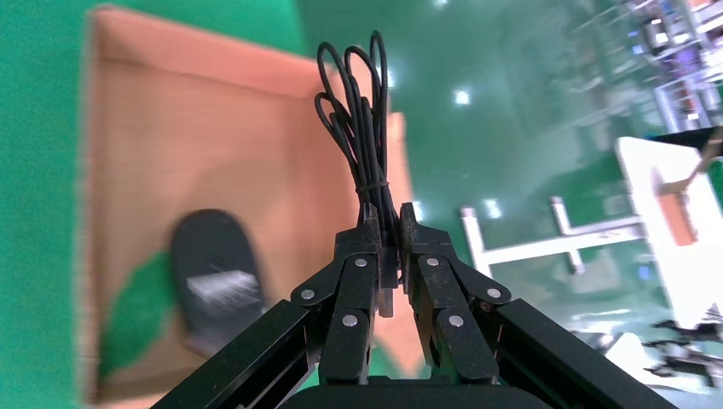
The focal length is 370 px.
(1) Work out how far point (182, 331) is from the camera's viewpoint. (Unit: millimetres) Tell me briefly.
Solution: Depth: 267mm.
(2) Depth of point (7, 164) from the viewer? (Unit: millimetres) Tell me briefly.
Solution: 232mm.
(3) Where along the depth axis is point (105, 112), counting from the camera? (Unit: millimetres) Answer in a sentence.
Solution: I'd estimate 272mm.
